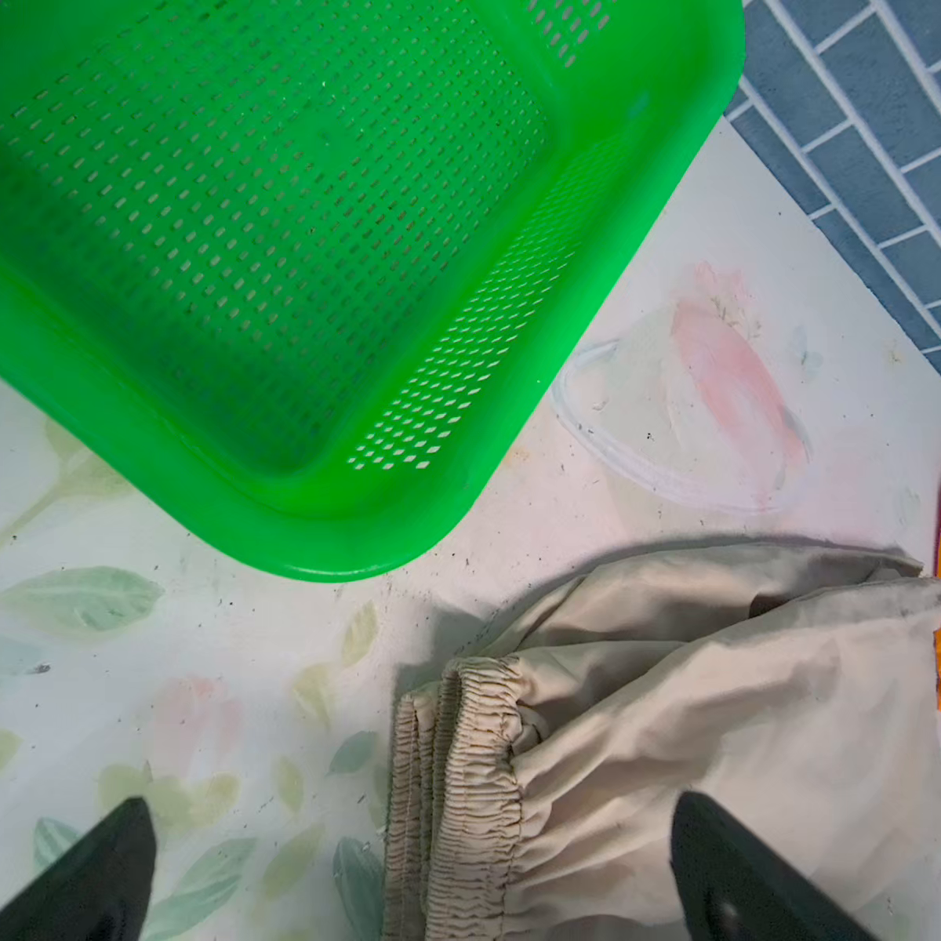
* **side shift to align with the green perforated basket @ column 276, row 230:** 6.3 centimetres to the left
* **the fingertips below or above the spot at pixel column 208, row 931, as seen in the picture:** above
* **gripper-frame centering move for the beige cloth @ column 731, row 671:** 20.2 centimetres to the right, 14.3 centimetres down
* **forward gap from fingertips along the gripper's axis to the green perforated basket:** 22.9 centimetres
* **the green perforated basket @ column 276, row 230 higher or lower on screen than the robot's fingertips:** higher
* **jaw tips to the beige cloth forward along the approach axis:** 18.8 centimetres
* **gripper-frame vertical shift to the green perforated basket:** 8.6 centimetres up
